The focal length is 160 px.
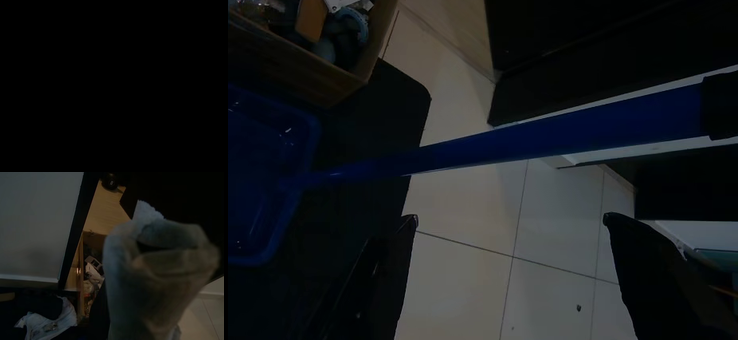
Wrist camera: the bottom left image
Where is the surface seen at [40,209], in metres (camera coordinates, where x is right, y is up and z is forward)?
(-0.169, 0.111, 0.378)

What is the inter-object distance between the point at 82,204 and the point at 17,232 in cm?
21.4

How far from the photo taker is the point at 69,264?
573 mm

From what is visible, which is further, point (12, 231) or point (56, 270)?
point (56, 270)

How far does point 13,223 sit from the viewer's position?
0.406m

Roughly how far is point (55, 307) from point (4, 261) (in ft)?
0.856

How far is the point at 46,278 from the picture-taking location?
2.218 feet

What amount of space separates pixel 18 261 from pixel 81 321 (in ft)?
1.066

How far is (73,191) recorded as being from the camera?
344mm

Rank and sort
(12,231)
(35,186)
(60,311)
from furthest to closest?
(60,311) → (12,231) → (35,186)

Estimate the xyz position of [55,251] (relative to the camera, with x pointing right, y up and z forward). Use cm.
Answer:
(-18.5, 1.4, 52.4)

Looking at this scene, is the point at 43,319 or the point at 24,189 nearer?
the point at 24,189

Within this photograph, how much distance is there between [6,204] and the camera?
35.7cm

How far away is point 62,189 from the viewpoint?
339mm

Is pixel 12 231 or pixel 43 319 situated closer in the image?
pixel 12 231

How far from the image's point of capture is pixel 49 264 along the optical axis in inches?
23.14

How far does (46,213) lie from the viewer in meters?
0.389

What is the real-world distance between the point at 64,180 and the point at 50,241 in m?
0.207

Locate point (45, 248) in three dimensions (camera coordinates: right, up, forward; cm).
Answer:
(-20.9, 2.5, 50.3)

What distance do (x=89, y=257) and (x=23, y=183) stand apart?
1.689 feet

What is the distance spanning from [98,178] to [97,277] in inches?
20.54

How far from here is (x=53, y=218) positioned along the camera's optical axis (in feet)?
1.328

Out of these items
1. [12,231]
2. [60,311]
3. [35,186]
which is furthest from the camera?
[60,311]
